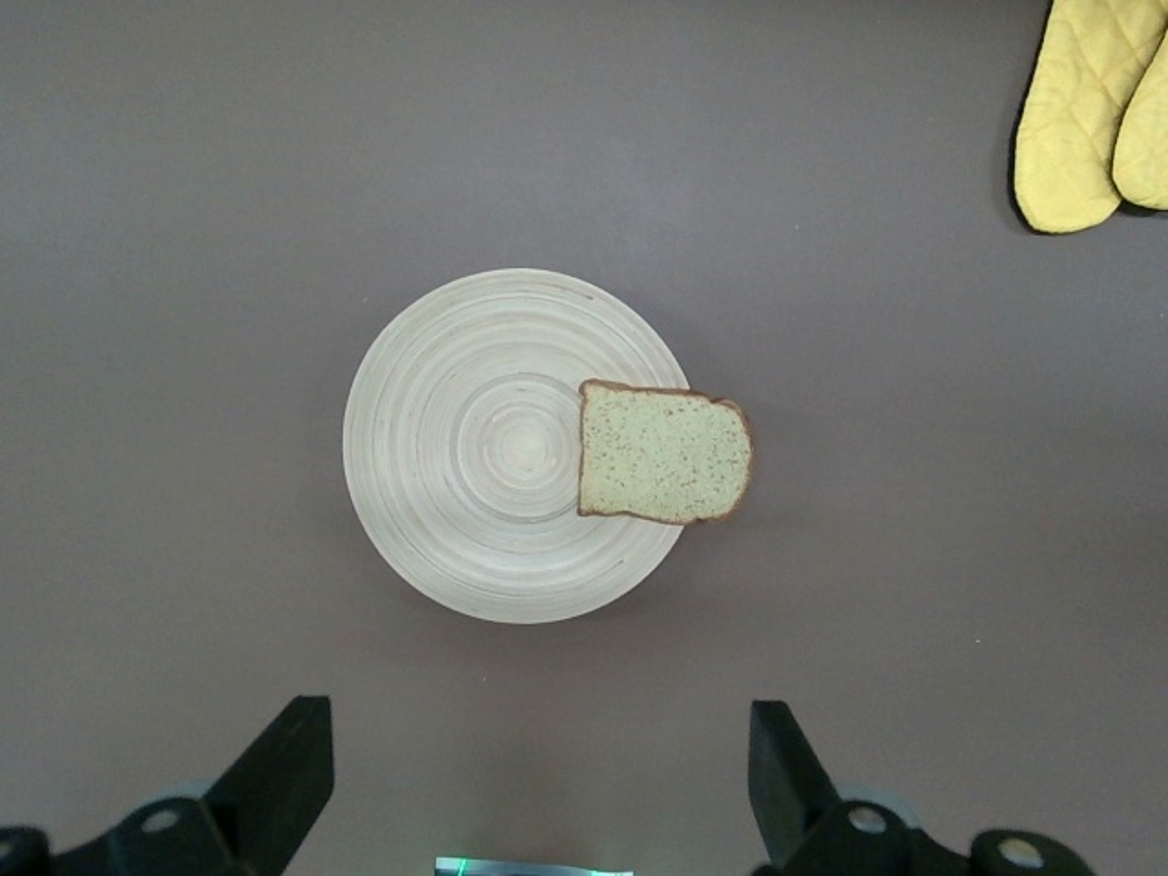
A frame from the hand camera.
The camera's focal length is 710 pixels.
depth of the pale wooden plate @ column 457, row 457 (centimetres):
61.8
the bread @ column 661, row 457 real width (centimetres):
13.9
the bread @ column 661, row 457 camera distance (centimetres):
57.4
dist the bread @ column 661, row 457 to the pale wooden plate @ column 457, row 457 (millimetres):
179
